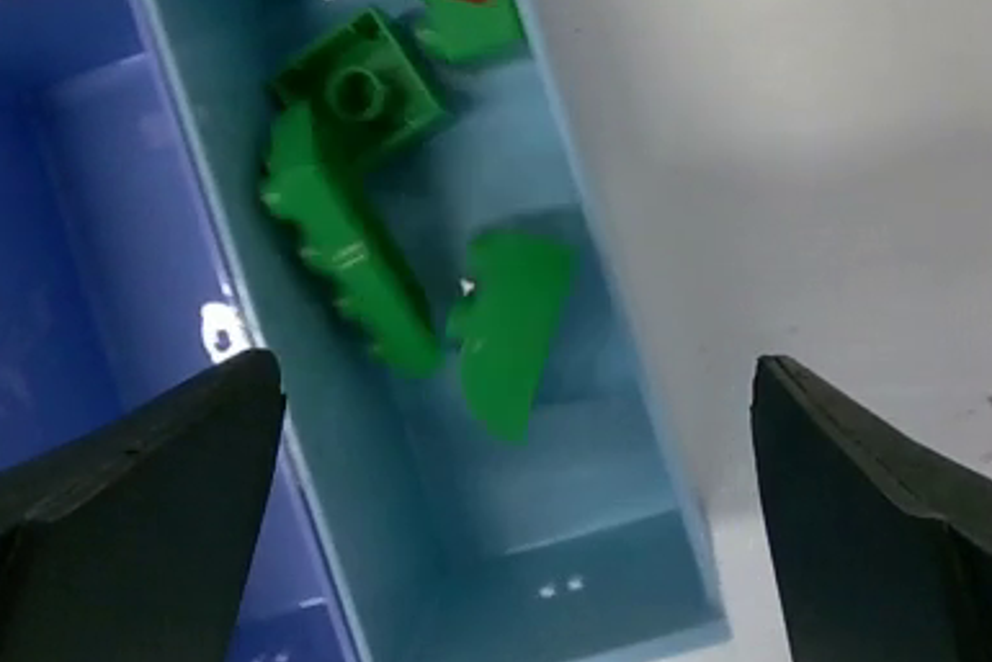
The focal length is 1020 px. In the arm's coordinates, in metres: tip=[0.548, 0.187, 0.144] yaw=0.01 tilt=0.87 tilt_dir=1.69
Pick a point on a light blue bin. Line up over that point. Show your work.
Light blue bin: at (503, 570)
Spot straight below the gripper: (591, 318)
Gap right in the image ≈ -0.022 m
Gap up in the image ≈ -0.066 m
Image right, in the arm's axes = (cos(yaw), sin(yaw)) = (cos(0.01), sin(0.01)) = (1.000, 0.010)
Image up, in the arm's axes = (-sin(yaw), cos(yaw)) = (-0.010, 1.000)
Move = gap right * image right + gap up * image up = -0.022 * (1.000, 0.010) + (-0.066) * (-0.010, 1.000) = (-0.021, -0.066) m
Goal = tip + move = (0.548, 0.187) + (-0.021, -0.066) = (0.527, 0.121) m
Length of the move = sqrt((-0.021)^2 + (-0.066)^2) = 0.069 m
Lined up before moving (within 0.02 m)? 0.069 >= 0.02, so no
